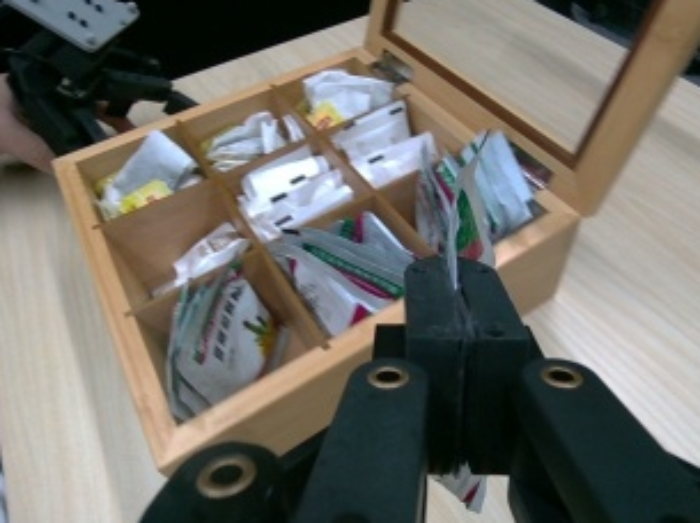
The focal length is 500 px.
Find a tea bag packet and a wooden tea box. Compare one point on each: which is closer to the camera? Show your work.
Tea bag packet: pixel (345, 95), depth ≈ 35.4 cm
Wooden tea box: pixel (441, 35), depth ≈ 54.6 cm
Depths: 35.4 < 54.6
Closer: tea bag packet
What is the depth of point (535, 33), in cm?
54.2
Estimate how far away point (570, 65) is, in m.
0.498
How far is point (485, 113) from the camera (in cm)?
30.8
